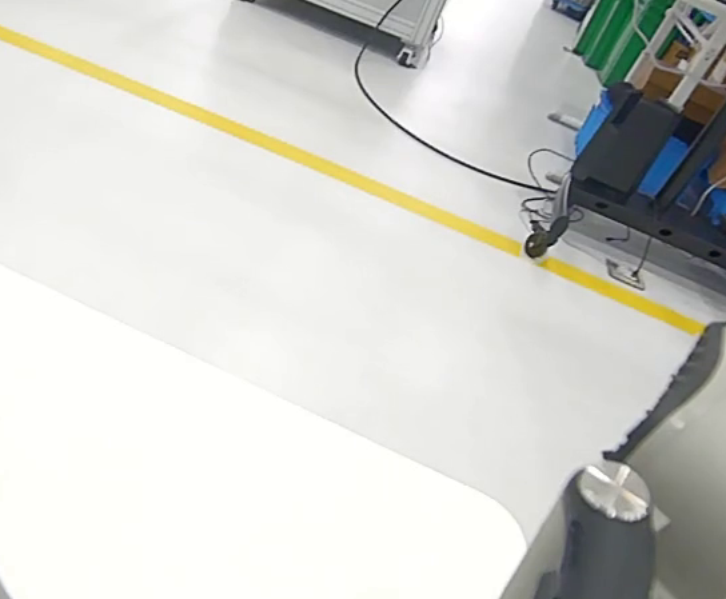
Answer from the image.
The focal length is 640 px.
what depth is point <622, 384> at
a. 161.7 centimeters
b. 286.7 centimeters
a.
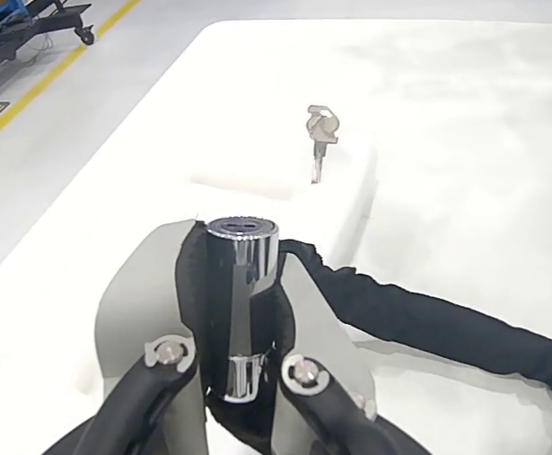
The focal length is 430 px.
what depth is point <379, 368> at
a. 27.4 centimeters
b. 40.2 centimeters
a.
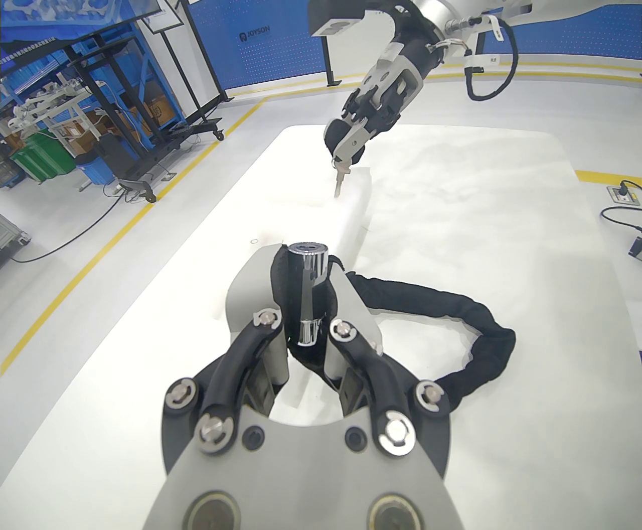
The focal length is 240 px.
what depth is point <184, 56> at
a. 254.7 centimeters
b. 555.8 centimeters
a.
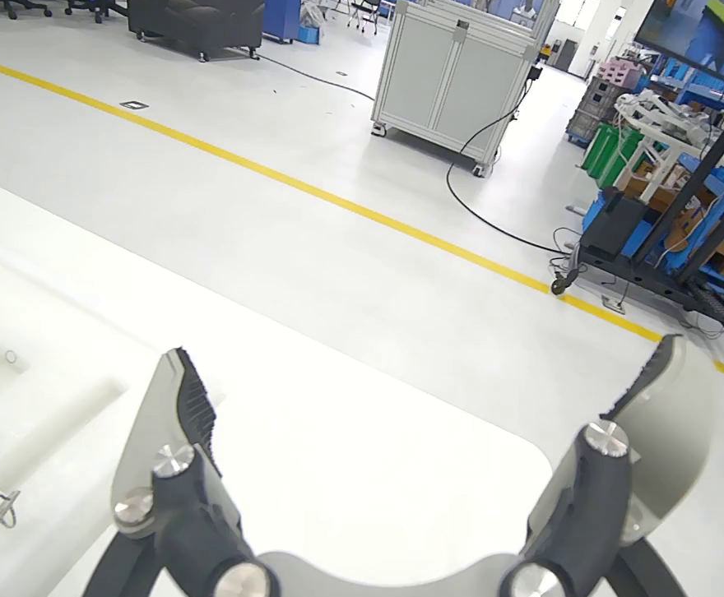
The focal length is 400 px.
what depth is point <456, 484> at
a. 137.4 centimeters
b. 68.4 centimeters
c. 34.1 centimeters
c.
